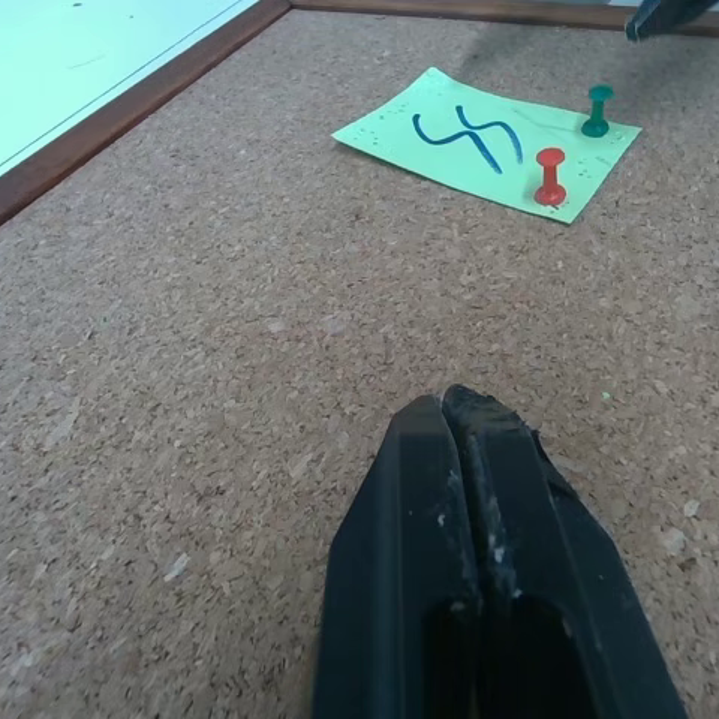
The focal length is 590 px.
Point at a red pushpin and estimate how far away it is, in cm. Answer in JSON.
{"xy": [551, 193], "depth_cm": 14.6}
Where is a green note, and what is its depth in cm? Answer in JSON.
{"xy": [495, 168], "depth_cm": 15.9}
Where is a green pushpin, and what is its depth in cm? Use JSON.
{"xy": [595, 128], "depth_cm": 16.4}
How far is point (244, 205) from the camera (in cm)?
15.8
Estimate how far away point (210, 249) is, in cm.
14.7
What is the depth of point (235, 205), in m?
0.158
